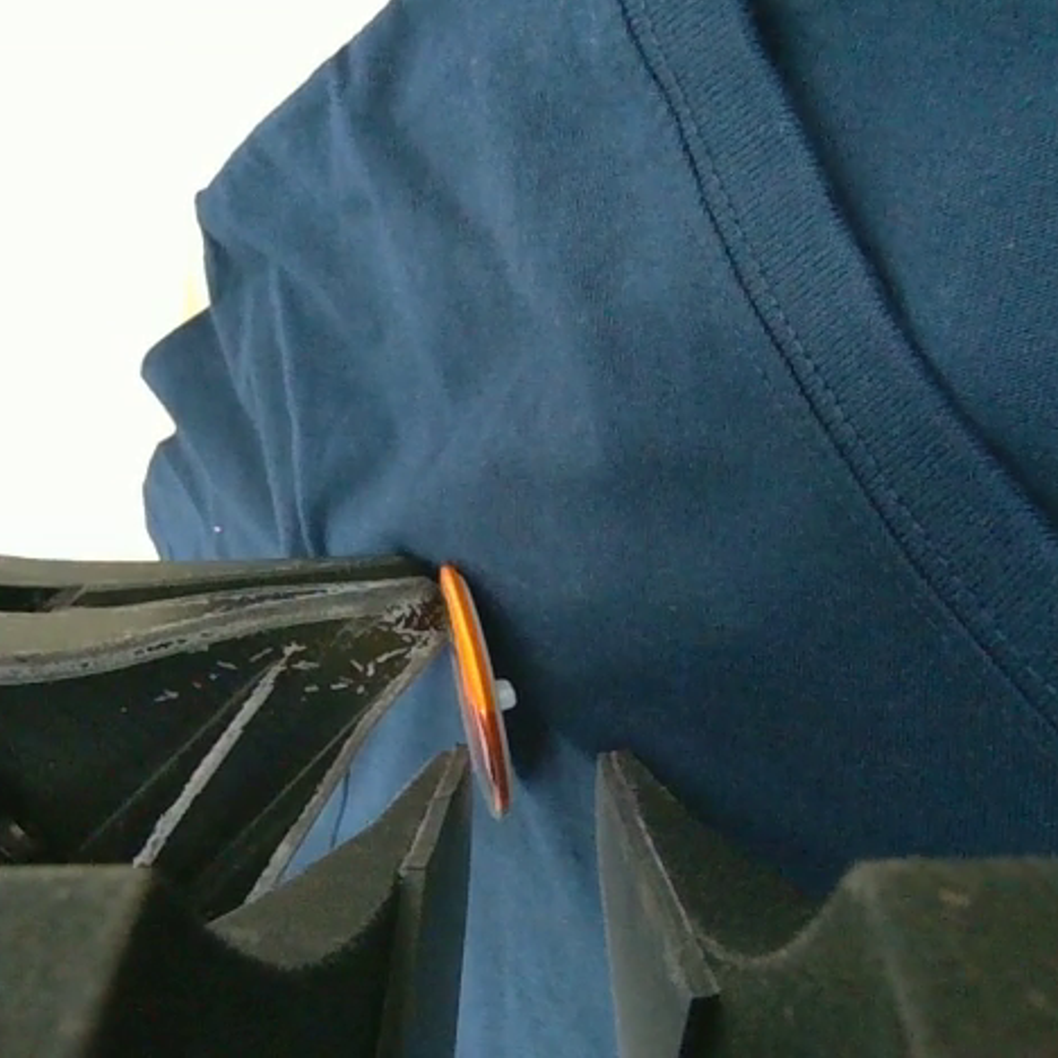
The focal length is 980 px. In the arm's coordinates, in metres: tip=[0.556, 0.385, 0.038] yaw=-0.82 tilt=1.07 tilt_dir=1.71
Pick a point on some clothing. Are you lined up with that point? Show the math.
Clothing: at (866, 317)
Where the gripper would land, going straight down: (592, 751)
Gap right in the picture ≈ 0.050 m
Gap up in the picture ≈ 0.065 m
Picture right, in the arm's axes = (cos(yaw), sin(yaw)) = (cos(-0.82), sin(-0.82)) = (0.682, -0.731)
Picture up, in the arm's axes = (-sin(yaw), cos(yaw)) = (0.731, 0.682)
Move = gap right · picture right + gap up · picture up = 0.050 · (0.682, -0.731) + 0.065 · (0.731, 0.682) = (0.082, 0.008) m
New position = tip + move = (0.556, 0.385) + (0.082, 0.008) = (0.638, 0.393) m
Length of the move = √(0.082² + 0.008²) = 0.082 m
Lined up (within 0.02 m)? 0.082 ≥ 0.02, so no
